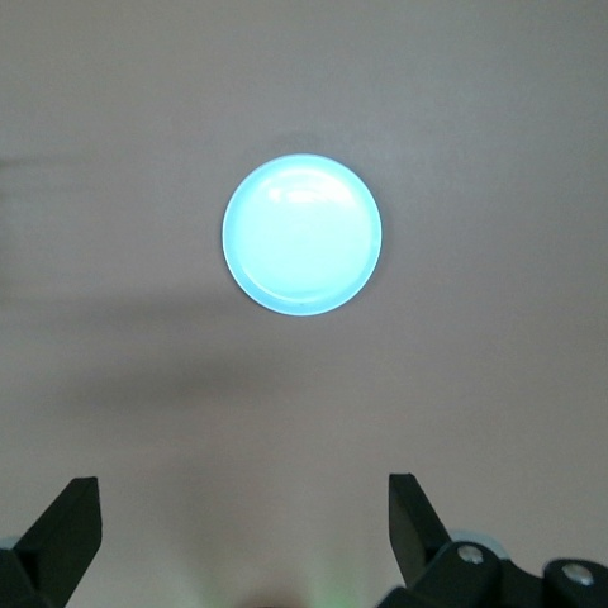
how far forward must the claw go to be level with the plate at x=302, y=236
(Unit: mm)
Answer: 435 millimetres or so.
sideways and vertical correction to aim the gripper at the plate? (Unit: mm)
Answer: Move 45 millimetres to the right and 93 millimetres up to align with the plate.
